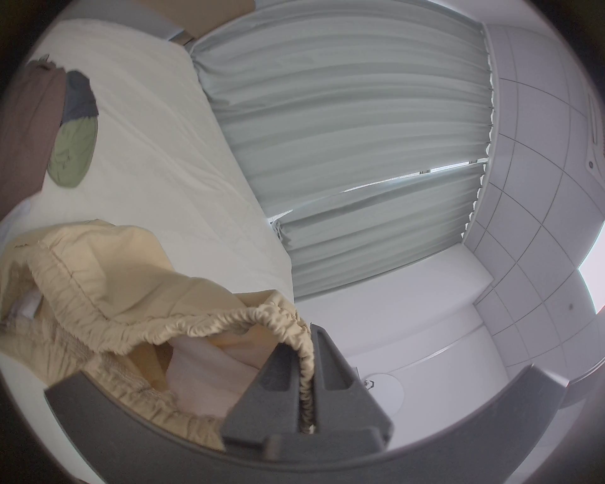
Is it the spot at [324, 177] or the spot at [203, 158] that's farther from the camera? the spot at [324, 177]
What is the distance between the camera and the spot at [209, 247], in centimetres? Round it. 51 centimetres
Guess how far the spot at [430, 227] is from the lens. I need it in centimetres. Round it. 164 centimetres
